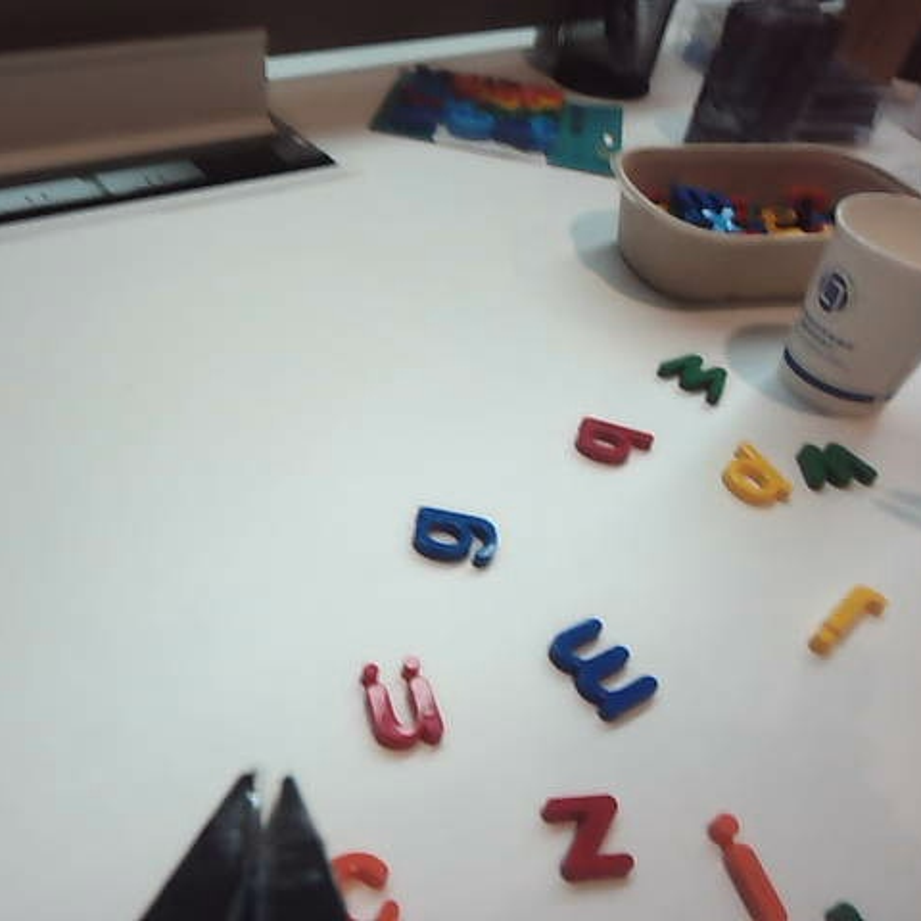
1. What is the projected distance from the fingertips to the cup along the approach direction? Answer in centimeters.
~30.3 cm
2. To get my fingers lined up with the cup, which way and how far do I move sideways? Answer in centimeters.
right by 23.6 cm
